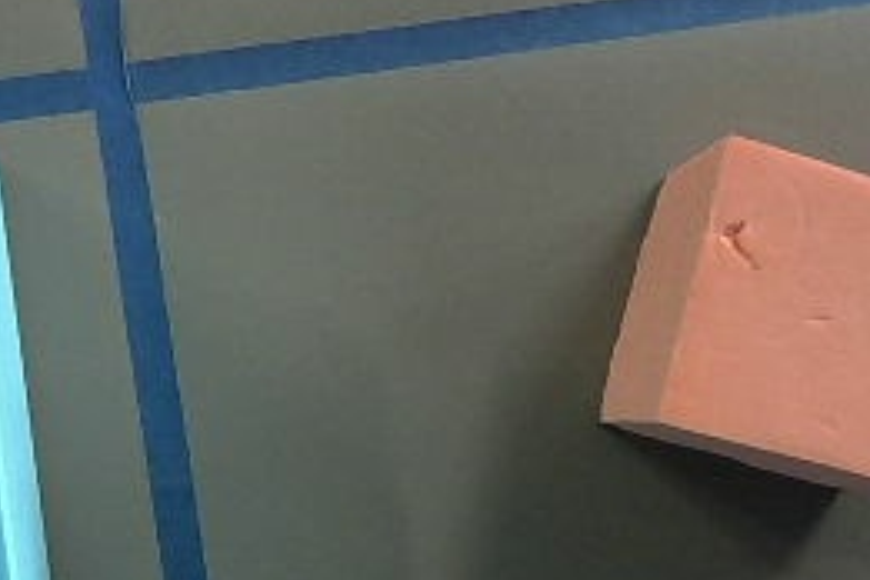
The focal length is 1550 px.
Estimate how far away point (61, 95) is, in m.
0.363
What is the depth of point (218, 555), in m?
0.361
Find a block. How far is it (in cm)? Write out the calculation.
Location: (811, 298)
Edge pixels: (769, 469), (848, 172)
Span in pixels = sqrt((848 - 769)^2 + (469 - 172)^2) = 307 px
Physical span ≈ 6.3 cm
Depth = focal length * physical span / span in pixels = 1550 * 6.3 / 307 = 31.8 cm
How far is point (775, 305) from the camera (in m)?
0.315
